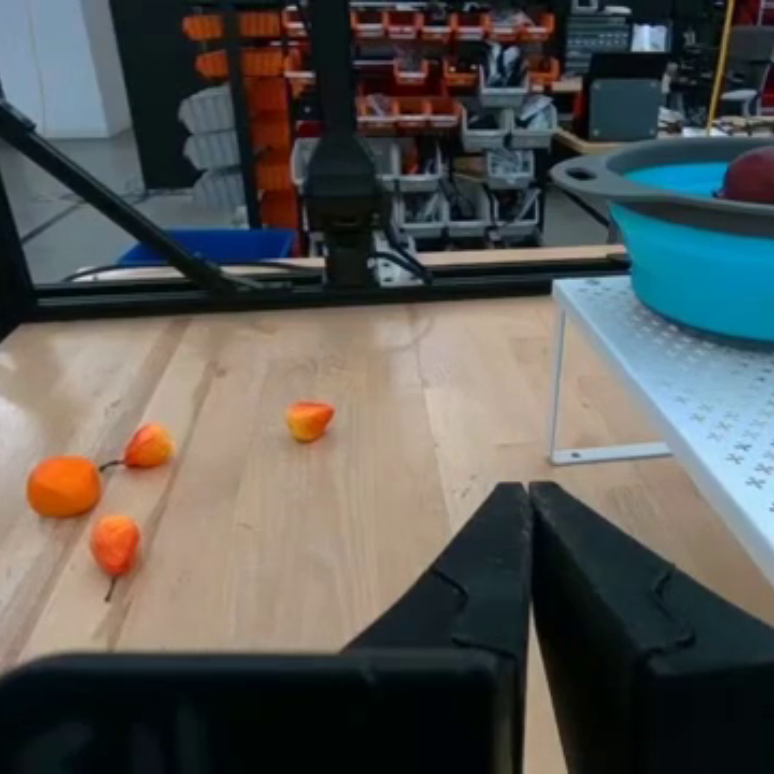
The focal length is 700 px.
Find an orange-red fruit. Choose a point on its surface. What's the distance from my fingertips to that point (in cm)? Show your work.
Where the fingertips would meet: pixel (522, 511), depth: about 10.9 cm
Orange-red fruit: pixel (115, 538), depth: about 40.9 cm
Ahead = object depth - fingertip depth = 40.9 - 10.9 = 30.0 cm
Right of the fingertips: about -21.1 cm
Down from the fingertips: about 6.7 cm
Distance = sqrt(ahead^2 + right^2 + down^2) = sqrt(30.0^2 + (-21.1)^2 + 6.7^2) = 37.3 cm
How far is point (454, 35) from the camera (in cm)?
220.9
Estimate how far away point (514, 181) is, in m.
2.402
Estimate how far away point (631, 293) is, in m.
0.431
